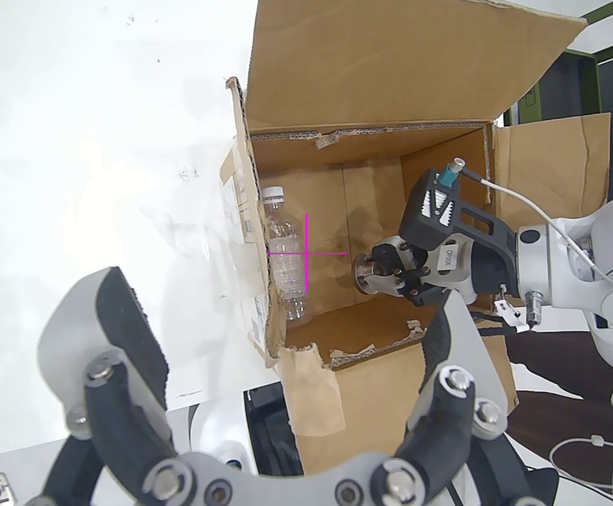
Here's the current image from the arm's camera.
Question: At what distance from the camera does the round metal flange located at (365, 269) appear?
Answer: 403 mm

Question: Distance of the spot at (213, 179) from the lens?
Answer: 414 mm

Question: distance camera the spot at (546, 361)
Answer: 940 mm

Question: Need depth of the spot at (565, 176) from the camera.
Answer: 372 mm

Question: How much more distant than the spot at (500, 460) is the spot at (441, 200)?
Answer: 181 mm

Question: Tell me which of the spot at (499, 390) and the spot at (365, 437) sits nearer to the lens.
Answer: The spot at (499, 390)

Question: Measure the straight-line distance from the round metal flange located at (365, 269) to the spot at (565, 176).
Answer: 256 mm

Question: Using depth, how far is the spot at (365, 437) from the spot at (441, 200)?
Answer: 242 mm

